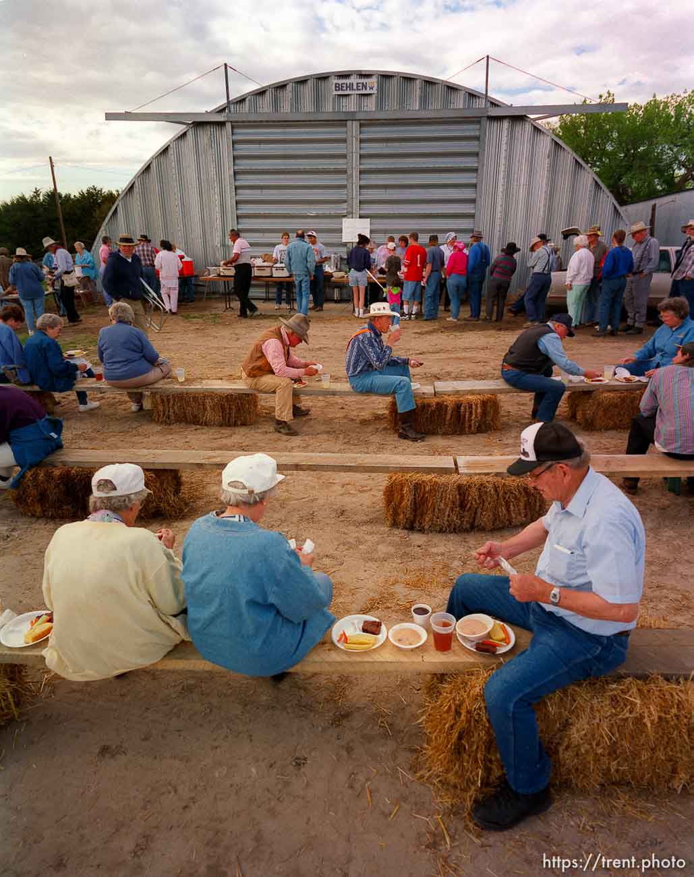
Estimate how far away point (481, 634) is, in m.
2.68
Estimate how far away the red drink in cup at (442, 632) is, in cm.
261.9
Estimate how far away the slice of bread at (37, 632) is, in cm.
281.2
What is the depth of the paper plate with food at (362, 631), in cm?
276.2
